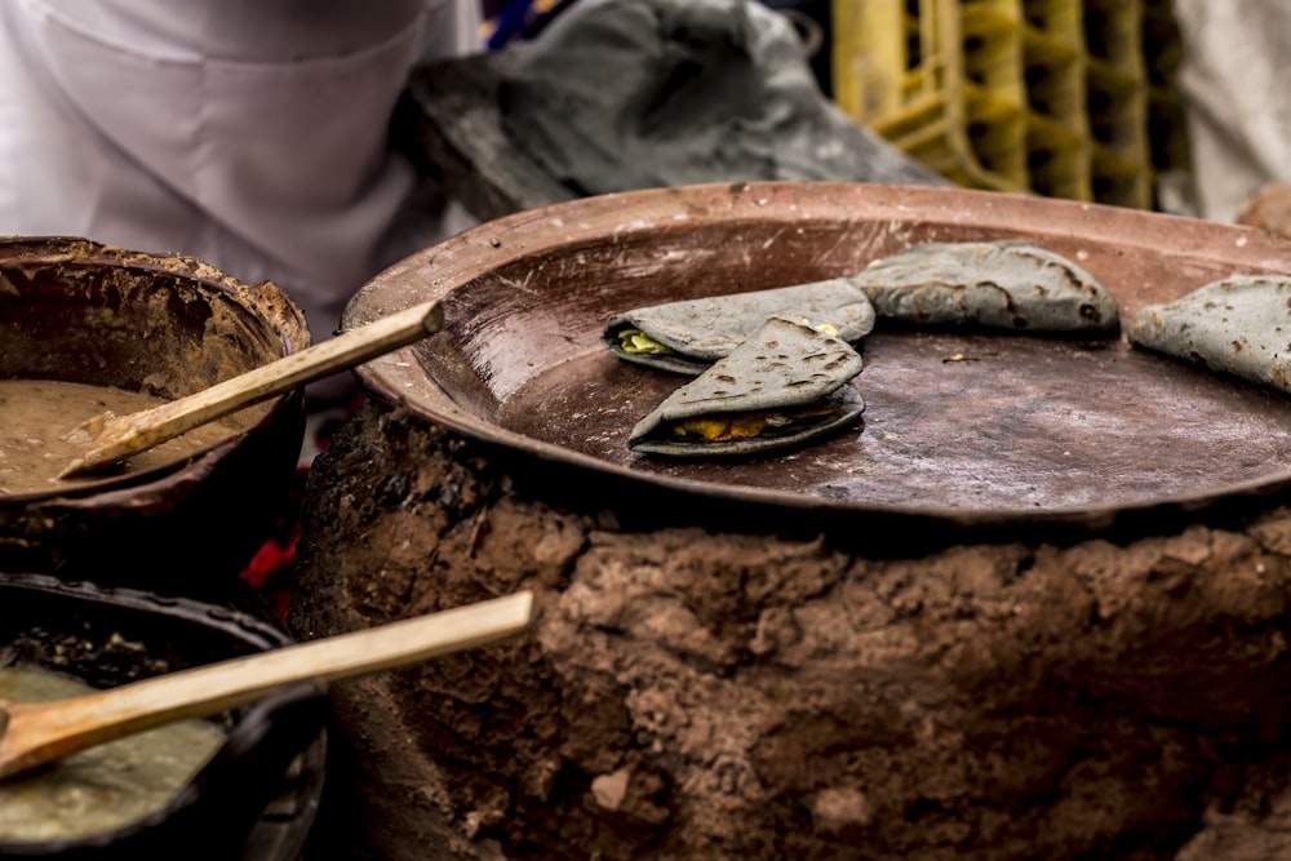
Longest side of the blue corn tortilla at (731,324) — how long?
About 15.7 cm, I think.
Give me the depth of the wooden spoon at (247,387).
It's about 94.8 cm away.
